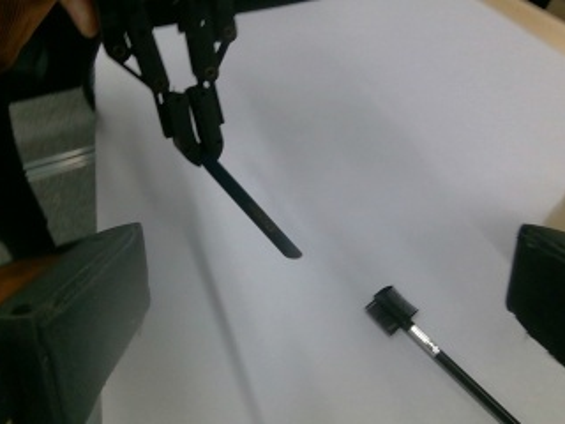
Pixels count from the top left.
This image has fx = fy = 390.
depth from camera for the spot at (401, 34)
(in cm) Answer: Somewhere near 46 centimetres.
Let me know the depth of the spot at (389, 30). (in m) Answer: About 0.47 metres from the camera.
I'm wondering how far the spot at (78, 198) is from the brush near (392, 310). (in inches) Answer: approx 47 inches
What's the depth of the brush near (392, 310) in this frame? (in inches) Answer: About 9 inches from the camera.
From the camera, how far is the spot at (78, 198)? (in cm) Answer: It's 121 centimetres away.
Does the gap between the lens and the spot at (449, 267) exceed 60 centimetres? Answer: No
